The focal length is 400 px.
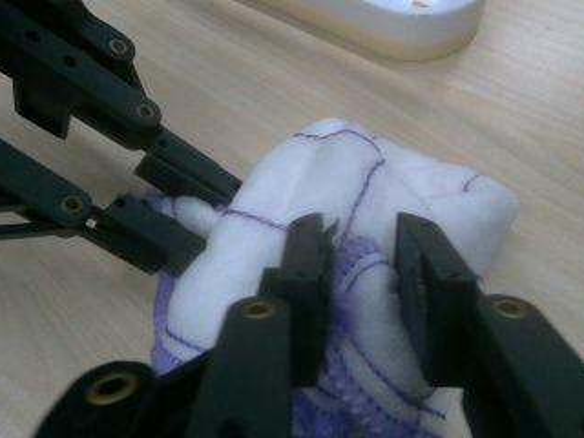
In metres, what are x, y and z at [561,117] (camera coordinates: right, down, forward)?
(0.116, -0.044, 0.161)

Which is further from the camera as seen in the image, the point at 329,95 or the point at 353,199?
the point at 329,95

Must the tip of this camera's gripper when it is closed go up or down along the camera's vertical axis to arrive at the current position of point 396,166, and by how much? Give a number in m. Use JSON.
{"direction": "up", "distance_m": 0.022}

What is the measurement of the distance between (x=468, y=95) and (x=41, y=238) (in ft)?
0.631

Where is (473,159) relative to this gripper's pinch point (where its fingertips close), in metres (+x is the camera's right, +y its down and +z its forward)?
(0.057, -0.031, 0.046)

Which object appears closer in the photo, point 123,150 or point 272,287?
point 272,287

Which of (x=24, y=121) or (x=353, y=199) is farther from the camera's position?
(x=24, y=121)

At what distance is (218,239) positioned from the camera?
0.094m

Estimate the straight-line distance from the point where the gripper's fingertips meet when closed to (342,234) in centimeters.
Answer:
2.1

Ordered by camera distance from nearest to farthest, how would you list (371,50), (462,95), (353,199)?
(353,199) < (462,95) < (371,50)

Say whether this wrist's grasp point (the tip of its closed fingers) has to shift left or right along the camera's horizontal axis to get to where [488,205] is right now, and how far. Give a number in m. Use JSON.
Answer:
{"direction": "right", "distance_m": 0.034}

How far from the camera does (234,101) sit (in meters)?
0.191

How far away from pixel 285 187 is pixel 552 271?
102 mm

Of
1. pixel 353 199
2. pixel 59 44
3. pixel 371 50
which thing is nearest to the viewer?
pixel 353 199

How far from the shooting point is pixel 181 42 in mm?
217

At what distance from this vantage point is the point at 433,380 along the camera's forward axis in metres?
0.071

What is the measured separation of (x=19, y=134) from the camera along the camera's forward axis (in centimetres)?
20.0

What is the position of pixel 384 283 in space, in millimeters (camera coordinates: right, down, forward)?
(20, 14, 85)

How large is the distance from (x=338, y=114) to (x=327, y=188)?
92mm

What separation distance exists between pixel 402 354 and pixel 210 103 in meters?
0.153

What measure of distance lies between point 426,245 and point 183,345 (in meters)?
0.055

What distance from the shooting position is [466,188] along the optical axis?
0.109 metres

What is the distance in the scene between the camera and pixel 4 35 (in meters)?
0.112

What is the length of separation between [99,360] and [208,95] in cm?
12.4

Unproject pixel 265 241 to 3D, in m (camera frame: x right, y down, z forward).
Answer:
(-0.006, 0.005, 0.090)

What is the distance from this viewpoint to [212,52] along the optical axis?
8.26 inches

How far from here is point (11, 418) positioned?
13.7cm
